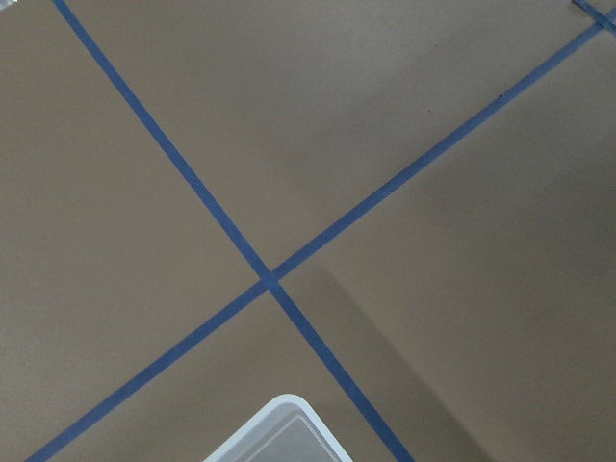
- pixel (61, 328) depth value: 35.6 cm
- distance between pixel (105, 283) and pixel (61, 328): 4.8 cm
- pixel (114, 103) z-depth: 41.9 cm
